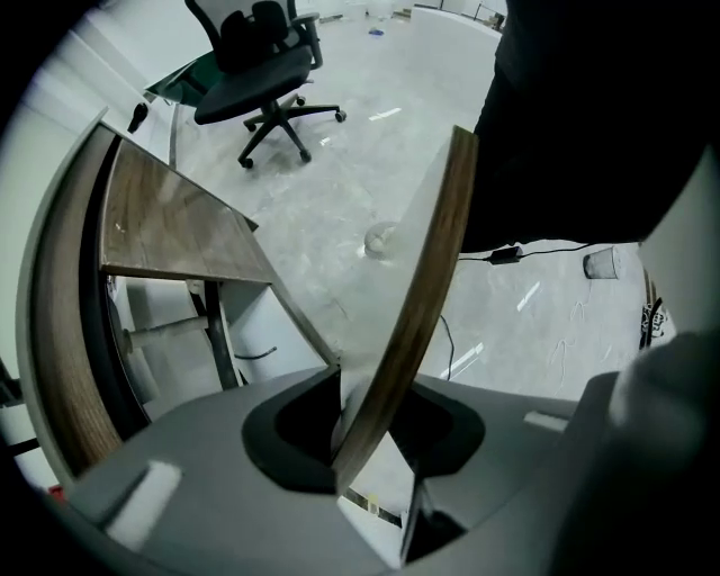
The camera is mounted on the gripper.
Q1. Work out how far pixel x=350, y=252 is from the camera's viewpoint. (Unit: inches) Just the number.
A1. 26.4

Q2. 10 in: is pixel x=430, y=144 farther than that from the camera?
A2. yes

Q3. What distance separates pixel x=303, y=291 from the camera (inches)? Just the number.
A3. 26.4

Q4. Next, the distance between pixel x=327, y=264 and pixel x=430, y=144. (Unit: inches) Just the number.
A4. 32.0

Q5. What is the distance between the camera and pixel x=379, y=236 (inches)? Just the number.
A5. 26.3

